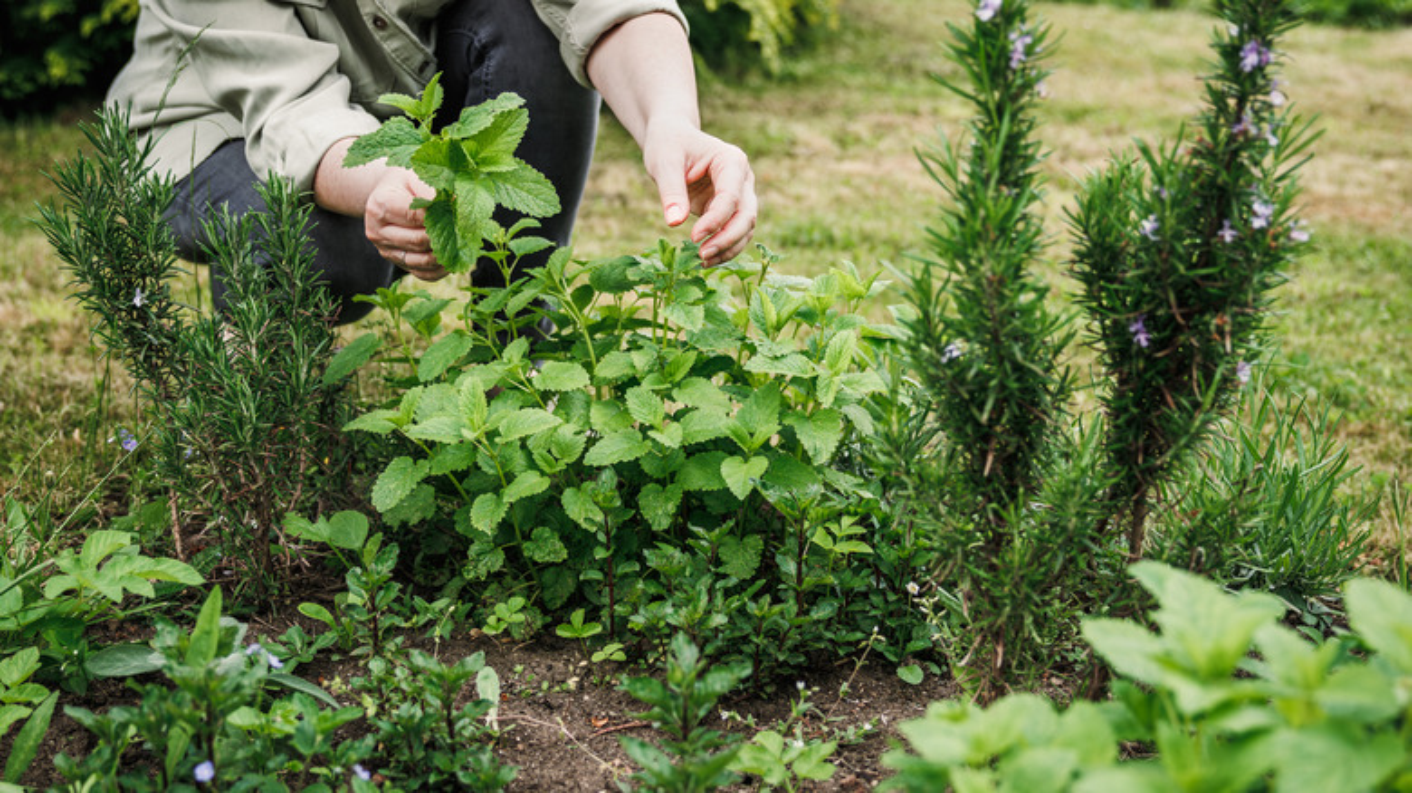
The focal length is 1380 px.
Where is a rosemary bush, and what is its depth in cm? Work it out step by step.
Location: (207, 364)
Endpoints: (102, 118), (290, 560)
Size in the image = sqrt((290 - 102)**2 + (560 - 118)**2) = 480 px
Physical size ~ 46.5 cm
Depth = focal length * physical size / size in the image = 1380 * 46.5 / 480 = 133.7 cm
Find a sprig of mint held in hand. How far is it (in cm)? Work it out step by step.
Location: (460, 169)
Endpoints: (379, 100), (547, 216)
Size in the image = sqrt((547 - 379)**2 + (216 - 100)**2) = 204 px
Physical size ~ 18.8 cm
Depth = focal length * physical size / size in the image = 1380 * 18.8 / 204 = 127.2 cm
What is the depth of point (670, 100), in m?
1.47
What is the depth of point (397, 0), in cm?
167.2
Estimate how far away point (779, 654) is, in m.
1.27
